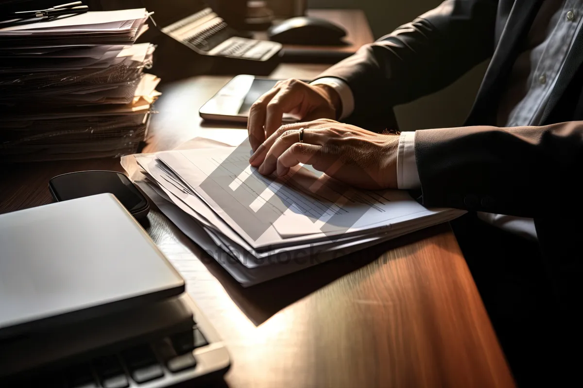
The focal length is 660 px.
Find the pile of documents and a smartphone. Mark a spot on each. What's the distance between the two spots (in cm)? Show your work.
Pile of documents: pixel (268, 209), depth ≈ 68.7 cm
Smartphone: pixel (99, 186), depth ≈ 71.0 cm
Offset across the image ≈ 18.3 cm
Depth offset = 71.0 - 68.7 = 2.3 cm
Total distance = √(offset across the image² + depth offset²) = √(18.3² + 2.3²) = 18.4 cm
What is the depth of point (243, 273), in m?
0.620
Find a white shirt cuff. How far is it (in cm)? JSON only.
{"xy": [407, 163], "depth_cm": 76.0}
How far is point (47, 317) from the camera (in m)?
0.503
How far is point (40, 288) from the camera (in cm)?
52.7
